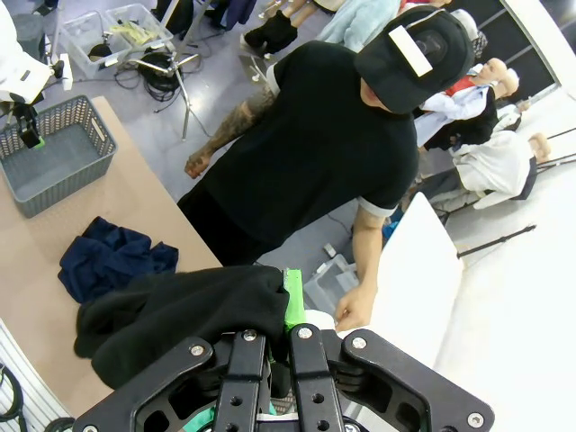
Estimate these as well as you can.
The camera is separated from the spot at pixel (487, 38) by 4002 millimetres.
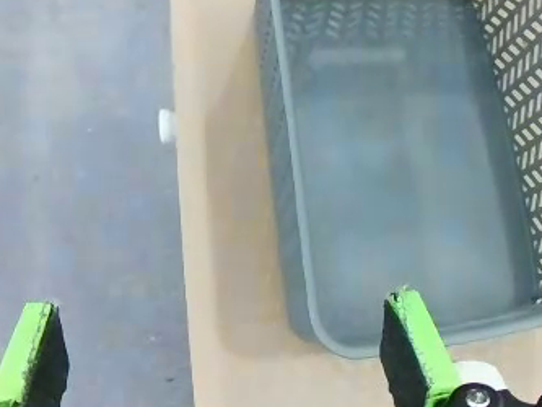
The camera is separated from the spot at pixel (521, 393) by 419 millimetres.
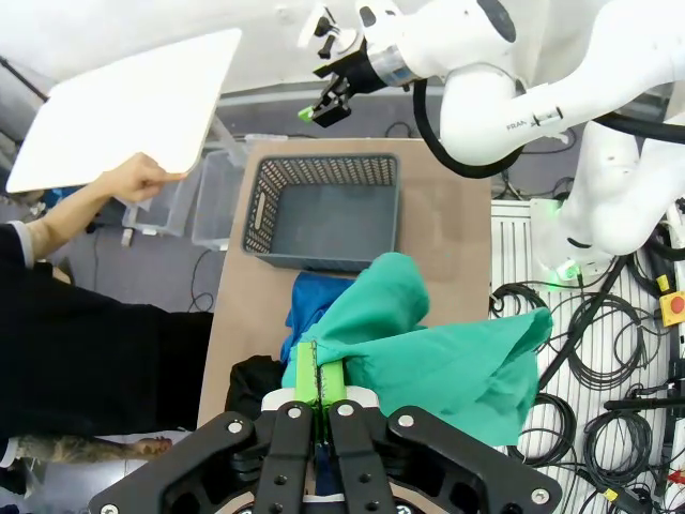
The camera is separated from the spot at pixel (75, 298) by 680 millimetres.
